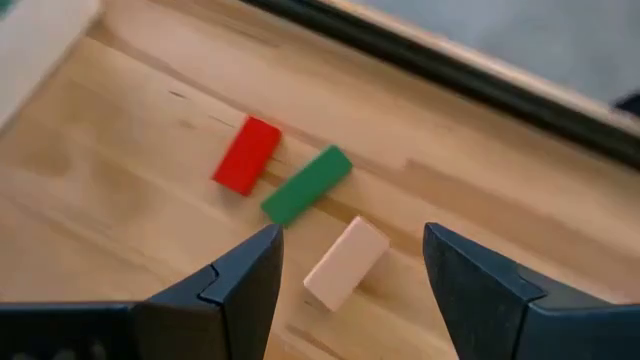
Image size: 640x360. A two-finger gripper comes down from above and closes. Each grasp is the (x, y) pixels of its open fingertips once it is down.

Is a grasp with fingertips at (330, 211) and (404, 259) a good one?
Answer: Yes

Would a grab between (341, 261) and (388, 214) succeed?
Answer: No

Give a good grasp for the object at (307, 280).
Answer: [[319, 239], [372, 284]]

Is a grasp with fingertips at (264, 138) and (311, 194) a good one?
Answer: No

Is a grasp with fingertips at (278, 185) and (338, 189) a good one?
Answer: No

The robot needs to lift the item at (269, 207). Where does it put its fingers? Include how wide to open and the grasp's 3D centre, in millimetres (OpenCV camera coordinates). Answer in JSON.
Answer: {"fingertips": [[289, 166], [328, 209]], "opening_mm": 48, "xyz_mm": [-15, 6, 261]}

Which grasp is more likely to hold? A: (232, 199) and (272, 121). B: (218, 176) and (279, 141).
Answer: A

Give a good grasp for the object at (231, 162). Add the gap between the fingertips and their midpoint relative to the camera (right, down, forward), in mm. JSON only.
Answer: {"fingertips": [[222, 144], [278, 171]], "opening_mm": 53, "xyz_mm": [-64, -19, 268]}

